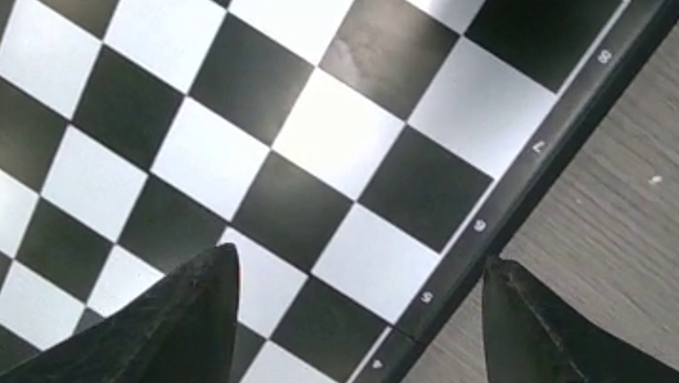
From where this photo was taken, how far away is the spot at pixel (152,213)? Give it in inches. 11.1
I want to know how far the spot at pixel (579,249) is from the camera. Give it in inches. 10.4
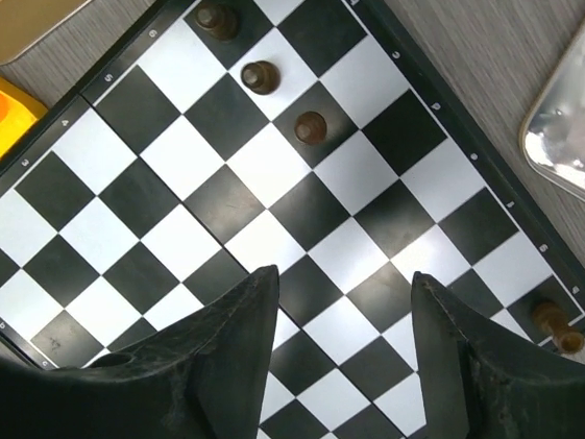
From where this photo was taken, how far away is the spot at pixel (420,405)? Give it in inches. 10.2
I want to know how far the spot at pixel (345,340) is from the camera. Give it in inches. 10.0
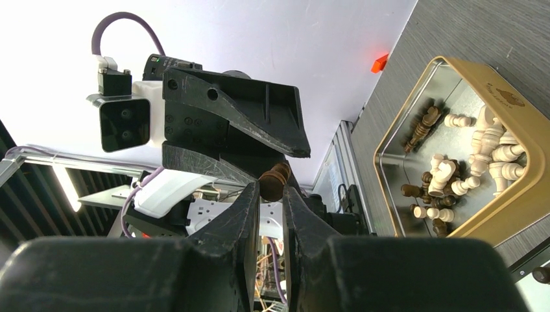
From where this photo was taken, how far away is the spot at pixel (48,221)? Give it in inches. 119.9
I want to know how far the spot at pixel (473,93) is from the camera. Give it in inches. 12.9
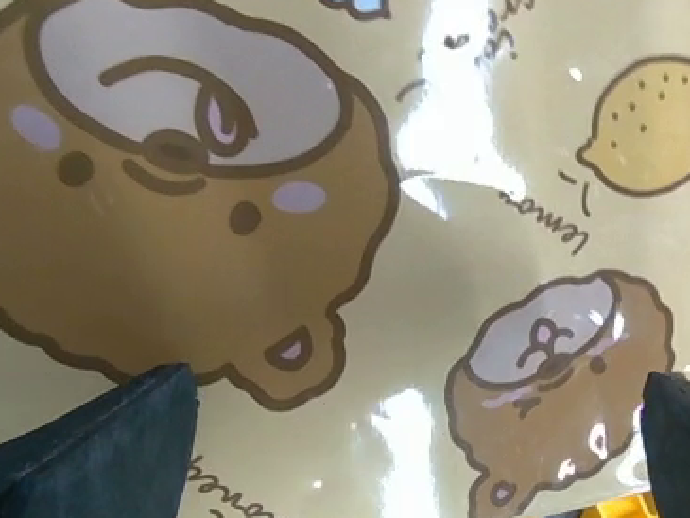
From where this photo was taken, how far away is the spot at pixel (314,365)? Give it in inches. 6.3
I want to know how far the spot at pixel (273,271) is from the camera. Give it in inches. 6.0
